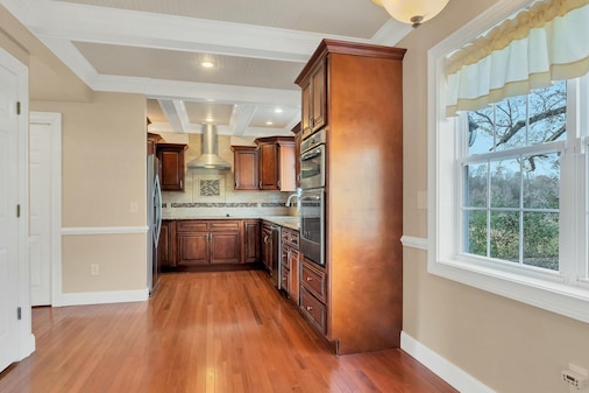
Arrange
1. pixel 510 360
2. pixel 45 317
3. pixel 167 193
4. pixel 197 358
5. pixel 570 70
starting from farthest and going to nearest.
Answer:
pixel 167 193
pixel 45 317
pixel 197 358
pixel 510 360
pixel 570 70

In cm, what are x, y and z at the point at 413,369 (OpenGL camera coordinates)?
(83, -120, -230)

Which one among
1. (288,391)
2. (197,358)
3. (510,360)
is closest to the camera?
(510,360)

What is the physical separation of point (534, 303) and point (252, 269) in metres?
4.73

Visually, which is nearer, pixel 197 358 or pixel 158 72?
pixel 197 358

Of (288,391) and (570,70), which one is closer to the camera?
(570,70)

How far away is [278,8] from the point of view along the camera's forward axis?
2573 mm

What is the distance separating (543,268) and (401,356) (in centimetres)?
127

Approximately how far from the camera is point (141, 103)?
4073 mm

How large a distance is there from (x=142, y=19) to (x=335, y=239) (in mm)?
2210

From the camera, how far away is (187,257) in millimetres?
5611

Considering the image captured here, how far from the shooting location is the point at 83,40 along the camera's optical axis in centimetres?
270

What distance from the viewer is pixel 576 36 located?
1437 mm

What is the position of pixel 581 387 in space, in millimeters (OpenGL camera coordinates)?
(1188, -791, -1359)

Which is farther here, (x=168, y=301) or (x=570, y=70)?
(x=168, y=301)

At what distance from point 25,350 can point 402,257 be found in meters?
2.95

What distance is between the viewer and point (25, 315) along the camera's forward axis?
258 cm

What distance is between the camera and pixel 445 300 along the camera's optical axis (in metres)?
2.20

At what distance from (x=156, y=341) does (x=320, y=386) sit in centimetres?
151

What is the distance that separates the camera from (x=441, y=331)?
87.2 inches

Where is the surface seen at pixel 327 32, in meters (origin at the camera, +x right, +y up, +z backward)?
(0.28, 1.37, -2.93)

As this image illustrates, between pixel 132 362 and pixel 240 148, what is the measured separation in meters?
4.27

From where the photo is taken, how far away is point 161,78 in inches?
156
